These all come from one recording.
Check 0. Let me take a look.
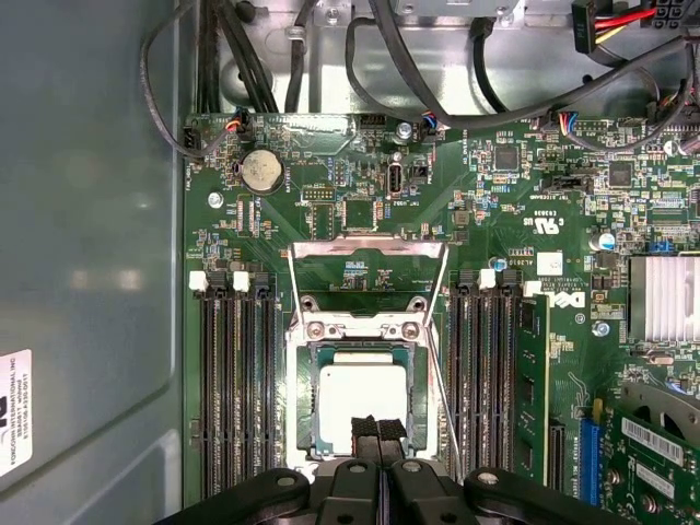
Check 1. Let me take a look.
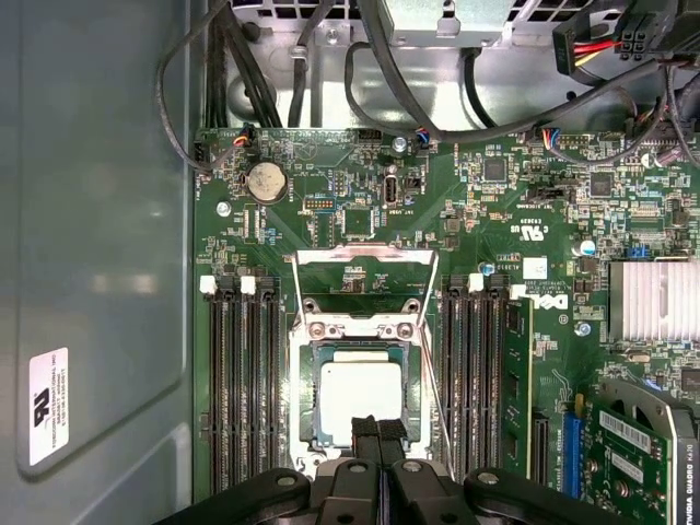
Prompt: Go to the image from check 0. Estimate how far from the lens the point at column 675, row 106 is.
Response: about 20.8 cm

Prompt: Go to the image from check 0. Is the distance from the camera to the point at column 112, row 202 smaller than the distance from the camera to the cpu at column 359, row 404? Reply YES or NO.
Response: YES

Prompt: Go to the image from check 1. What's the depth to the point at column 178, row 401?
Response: about 21.9 cm

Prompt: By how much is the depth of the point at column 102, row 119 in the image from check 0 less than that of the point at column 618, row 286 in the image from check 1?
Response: 7.7 cm

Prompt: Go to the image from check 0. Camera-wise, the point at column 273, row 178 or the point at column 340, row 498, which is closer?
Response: the point at column 340, row 498

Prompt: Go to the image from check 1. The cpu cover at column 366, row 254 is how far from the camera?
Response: about 23.3 cm

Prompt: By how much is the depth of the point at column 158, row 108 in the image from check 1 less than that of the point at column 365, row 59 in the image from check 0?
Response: 3.7 cm

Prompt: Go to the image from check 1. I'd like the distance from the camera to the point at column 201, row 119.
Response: about 24.3 cm

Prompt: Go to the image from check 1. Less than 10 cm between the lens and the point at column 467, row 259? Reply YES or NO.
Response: NO

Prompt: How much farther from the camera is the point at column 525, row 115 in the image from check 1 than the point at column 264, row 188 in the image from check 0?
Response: 3.5 cm

